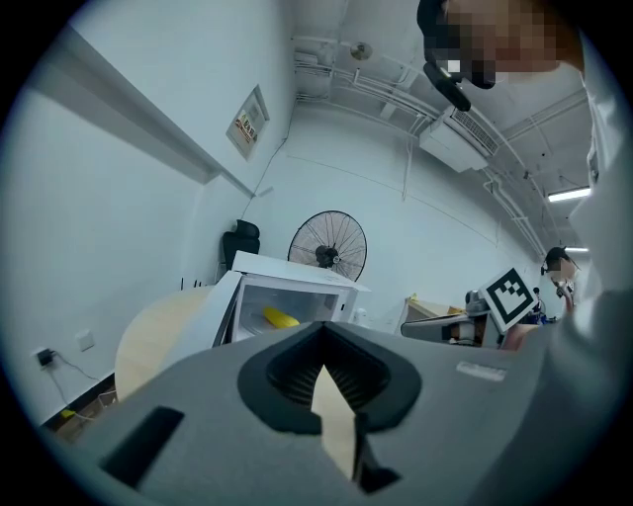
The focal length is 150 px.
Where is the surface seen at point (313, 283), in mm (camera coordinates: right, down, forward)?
(-16, 89, 401)

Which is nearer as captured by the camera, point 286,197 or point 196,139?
point 196,139

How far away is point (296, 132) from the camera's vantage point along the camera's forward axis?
5.457 ft

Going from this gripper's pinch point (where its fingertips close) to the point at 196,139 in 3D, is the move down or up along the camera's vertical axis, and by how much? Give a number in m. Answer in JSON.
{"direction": "up", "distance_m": 0.671}

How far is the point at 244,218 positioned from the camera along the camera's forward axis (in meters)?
1.57

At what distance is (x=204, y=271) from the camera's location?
3.729ft

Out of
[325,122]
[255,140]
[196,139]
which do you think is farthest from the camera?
[325,122]

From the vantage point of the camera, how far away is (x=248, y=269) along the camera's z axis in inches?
13.37

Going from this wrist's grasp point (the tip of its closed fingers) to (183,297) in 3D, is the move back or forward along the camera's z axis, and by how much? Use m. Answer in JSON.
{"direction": "forward", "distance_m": 0.339}

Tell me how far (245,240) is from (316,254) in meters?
0.77

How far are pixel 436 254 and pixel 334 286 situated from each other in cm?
215.9

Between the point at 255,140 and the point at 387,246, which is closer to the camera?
the point at 255,140

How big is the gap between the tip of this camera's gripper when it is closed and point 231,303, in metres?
0.16

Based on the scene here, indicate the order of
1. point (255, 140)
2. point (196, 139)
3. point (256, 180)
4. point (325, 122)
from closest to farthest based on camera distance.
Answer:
point (196, 139), point (255, 140), point (256, 180), point (325, 122)

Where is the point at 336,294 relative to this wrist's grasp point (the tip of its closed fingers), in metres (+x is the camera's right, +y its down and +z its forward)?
(0.048, 0.082, 0.342)

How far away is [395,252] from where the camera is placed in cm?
179.9

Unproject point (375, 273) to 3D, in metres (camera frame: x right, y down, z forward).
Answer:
(0.709, 0.284, 1.797)

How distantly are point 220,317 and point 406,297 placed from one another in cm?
223.9

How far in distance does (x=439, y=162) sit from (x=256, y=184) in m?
2.67

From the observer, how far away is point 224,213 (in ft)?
3.91

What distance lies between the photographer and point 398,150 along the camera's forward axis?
5.668ft

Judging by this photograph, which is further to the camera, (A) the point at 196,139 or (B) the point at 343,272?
(B) the point at 343,272

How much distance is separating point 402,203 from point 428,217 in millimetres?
480

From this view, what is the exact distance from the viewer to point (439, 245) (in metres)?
1.83

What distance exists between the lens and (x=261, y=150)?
1.33 meters

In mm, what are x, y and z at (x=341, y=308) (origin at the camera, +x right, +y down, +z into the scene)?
(75, 192, 470)

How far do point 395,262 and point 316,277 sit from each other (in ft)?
5.44
